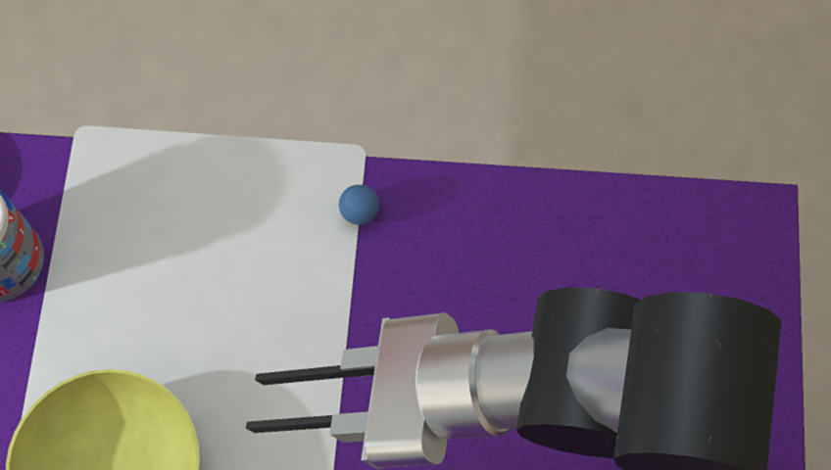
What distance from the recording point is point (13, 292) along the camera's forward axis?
1260 millimetres

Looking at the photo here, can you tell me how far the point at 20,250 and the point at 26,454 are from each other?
189 mm

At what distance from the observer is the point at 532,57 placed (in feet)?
7.716

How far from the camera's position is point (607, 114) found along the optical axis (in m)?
2.312

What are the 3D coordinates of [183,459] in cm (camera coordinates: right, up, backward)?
(-21.3, -20.6, -120.2)

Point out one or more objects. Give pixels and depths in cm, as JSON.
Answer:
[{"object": "ball", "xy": [359, 205], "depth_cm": 126.8}]

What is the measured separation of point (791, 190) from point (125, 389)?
679 millimetres

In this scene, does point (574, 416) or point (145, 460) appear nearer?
point (574, 416)

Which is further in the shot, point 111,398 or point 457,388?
point 111,398

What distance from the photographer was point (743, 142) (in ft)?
7.518

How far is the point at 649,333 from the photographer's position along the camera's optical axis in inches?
29.28

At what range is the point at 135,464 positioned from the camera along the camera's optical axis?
1.218m

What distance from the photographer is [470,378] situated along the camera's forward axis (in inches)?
34.89

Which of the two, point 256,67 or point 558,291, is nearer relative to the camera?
point 558,291

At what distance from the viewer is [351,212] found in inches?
50.04

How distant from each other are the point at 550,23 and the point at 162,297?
50.45 inches

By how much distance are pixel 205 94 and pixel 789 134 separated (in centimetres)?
103.3

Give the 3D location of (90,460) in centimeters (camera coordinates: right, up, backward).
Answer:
(-30.2, -21.0, -121.9)
